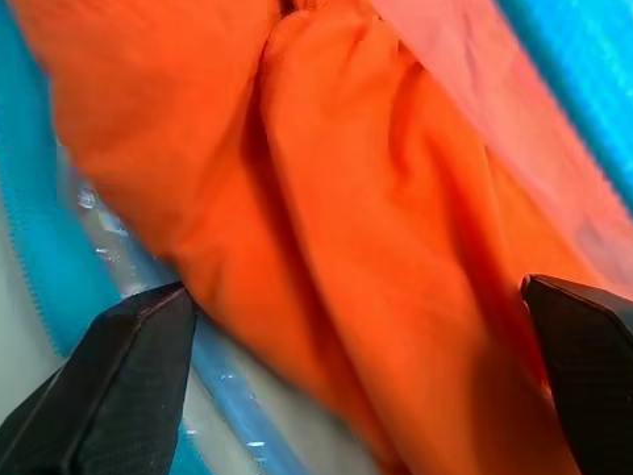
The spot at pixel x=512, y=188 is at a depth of 0.116m.
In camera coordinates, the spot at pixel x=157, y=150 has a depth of 0.085m.
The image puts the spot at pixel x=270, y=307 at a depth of 0.093m.
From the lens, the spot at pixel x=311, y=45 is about 0.104m away.
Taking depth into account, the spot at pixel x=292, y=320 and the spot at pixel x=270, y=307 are 0.005m apart.
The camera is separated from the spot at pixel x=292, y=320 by 0.094m.
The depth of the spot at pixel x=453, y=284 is 0.097m.
